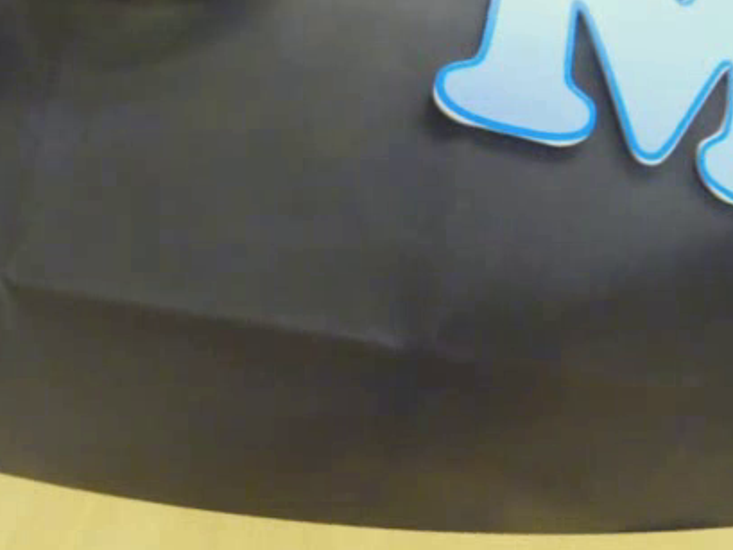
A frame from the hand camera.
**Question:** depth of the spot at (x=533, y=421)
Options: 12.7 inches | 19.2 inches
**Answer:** 19.2 inches

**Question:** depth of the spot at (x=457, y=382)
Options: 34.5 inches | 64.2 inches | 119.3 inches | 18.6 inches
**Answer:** 18.6 inches

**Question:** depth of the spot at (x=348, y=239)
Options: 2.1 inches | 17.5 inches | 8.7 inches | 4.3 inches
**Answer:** 17.5 inches

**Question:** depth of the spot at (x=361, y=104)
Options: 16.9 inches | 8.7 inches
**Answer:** 16.9 inches

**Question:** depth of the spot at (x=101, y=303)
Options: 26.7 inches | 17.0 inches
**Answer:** 17.0 inches

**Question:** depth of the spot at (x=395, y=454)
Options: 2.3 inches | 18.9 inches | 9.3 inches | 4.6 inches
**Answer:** 18.9 inches

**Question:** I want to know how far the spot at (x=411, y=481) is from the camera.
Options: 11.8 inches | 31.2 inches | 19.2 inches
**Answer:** 19.2 inches

